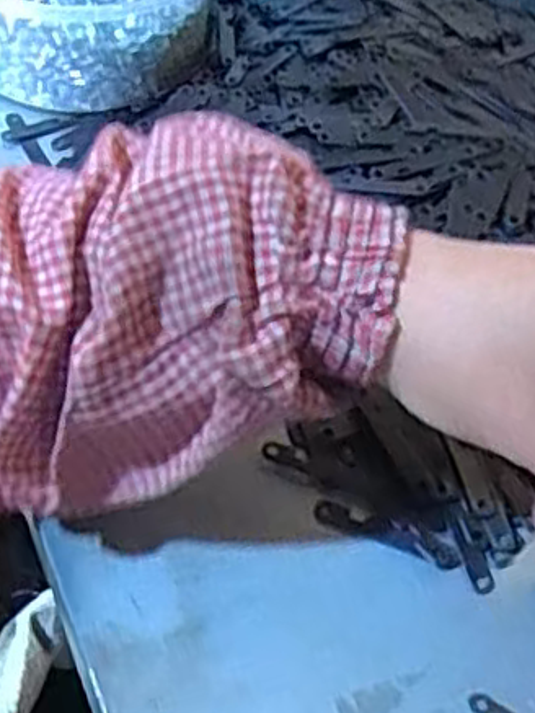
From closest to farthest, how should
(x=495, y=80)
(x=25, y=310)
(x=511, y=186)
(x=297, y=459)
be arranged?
(x=25, y=310) → (x=297, y=459) → (x=511, y=186) → (x=495, y=80)

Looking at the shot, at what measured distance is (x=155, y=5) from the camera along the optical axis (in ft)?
1.616

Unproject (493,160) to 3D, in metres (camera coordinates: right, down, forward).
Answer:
(0.104, -0.092, 0.476)

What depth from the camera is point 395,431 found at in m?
0.402

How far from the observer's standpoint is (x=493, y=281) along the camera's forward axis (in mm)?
296

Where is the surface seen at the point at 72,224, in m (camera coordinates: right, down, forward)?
(-0.059, -0.040, 0.295)

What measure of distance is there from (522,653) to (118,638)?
0.137 metres

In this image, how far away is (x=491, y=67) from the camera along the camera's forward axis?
546mm

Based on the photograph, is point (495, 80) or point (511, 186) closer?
point (511, 186)

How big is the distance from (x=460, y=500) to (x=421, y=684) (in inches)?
2.69

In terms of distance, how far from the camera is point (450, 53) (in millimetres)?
552

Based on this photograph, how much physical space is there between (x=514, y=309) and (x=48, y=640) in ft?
1.331

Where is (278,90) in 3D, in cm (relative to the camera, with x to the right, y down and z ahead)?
(0.6, -14.1, 52.5)

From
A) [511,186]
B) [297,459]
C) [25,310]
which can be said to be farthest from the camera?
[511,186]

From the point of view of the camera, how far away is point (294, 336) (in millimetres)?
299

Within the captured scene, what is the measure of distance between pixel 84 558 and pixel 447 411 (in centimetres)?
14.2

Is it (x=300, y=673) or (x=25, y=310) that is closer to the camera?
(x=25, y=310)

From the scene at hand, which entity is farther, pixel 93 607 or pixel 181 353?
pixel 93 607

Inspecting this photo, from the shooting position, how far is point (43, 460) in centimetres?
32.0

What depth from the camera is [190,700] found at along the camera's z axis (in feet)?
1.114

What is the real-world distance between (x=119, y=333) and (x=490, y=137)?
0.864 feet

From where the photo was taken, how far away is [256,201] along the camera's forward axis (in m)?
0.297

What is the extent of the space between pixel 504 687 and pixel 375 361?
4.99 inches
